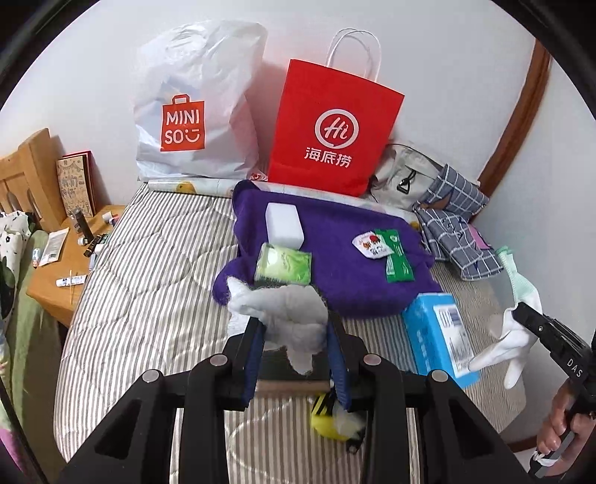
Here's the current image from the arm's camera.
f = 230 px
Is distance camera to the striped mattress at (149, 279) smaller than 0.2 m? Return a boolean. False
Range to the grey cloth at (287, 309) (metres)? 0.115 m
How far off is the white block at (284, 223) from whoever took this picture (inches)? 14.0 in
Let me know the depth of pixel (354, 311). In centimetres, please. 30.4 cm
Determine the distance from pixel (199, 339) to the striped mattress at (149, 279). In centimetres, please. 11.8 cm
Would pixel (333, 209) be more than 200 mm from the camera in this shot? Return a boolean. True
